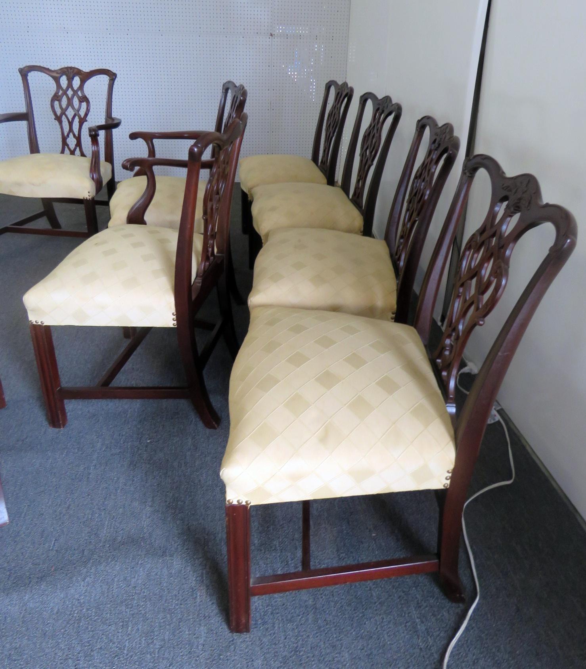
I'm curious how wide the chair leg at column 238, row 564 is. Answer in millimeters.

I'd estimate 44 millimeters.

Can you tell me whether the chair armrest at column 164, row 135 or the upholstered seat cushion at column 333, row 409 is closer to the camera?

The upholstered seat cushion is closer to the camera.

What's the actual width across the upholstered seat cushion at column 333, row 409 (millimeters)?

Probably around 471 millimeters.

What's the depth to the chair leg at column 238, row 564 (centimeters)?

It's 185.9 centimeters away.

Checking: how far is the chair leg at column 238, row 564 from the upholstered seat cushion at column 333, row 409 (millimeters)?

approx 404 millimeters

